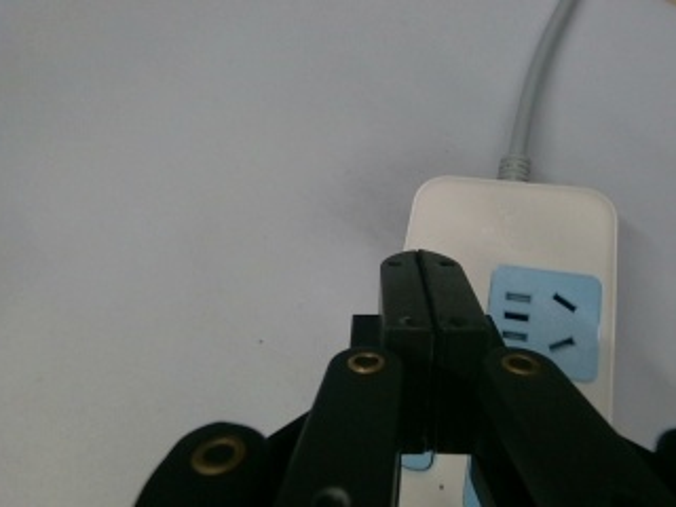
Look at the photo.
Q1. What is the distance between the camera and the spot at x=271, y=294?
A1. around 20.0 cm

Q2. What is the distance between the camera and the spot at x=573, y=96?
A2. around 20.0 cm

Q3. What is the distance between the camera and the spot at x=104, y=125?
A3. around 26.6 cm

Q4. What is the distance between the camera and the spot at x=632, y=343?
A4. around 15.8 cm

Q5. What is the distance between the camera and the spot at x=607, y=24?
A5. around 21.0 cm

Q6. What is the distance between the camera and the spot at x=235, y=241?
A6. around 21.5 cm

